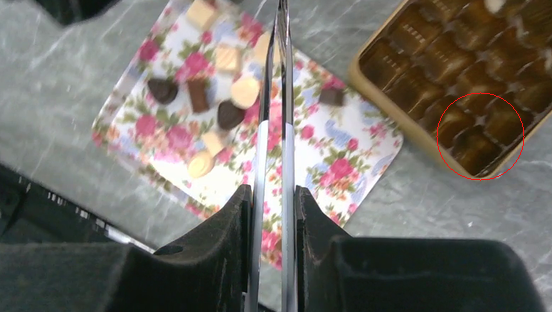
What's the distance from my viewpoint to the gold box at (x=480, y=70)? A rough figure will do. 11 inches
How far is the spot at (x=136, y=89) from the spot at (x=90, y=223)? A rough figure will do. 7 inches
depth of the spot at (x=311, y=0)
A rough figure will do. 13 inches
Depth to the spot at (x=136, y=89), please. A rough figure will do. 14 inches
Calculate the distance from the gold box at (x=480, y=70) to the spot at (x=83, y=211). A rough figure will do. 18 inches
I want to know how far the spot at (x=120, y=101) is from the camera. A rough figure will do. 14 inches
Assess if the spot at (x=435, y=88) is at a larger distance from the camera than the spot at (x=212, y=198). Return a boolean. False
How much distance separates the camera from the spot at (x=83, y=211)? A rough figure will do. 15 inches
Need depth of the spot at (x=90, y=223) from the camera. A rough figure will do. 15 inches
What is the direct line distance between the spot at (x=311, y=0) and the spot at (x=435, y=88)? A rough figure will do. 6 inches
